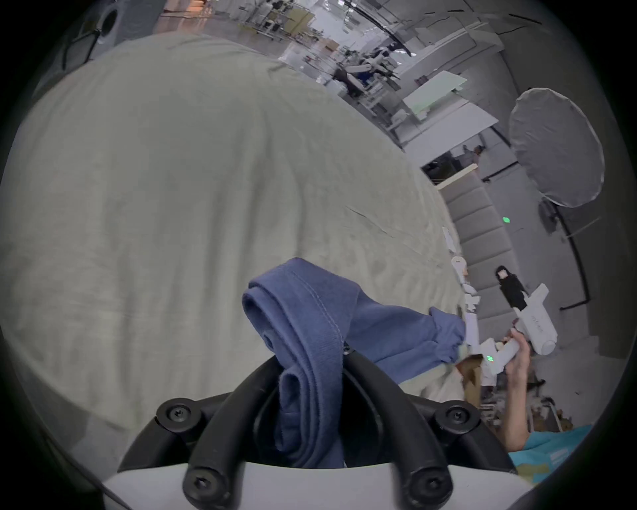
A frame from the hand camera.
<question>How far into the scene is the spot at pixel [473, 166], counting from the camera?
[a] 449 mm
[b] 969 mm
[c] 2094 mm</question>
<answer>b</answer>
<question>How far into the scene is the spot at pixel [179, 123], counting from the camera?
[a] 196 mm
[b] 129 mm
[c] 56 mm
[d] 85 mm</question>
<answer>a</answer>
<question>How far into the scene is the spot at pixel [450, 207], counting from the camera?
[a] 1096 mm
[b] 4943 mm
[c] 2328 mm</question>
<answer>a</answer>
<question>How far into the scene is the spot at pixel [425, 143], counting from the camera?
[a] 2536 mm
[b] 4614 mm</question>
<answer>a</answer>
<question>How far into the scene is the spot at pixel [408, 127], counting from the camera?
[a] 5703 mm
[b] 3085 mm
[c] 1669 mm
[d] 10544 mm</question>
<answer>b</answer>
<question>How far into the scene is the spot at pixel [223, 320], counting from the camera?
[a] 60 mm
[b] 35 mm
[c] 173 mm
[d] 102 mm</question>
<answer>c</answer>
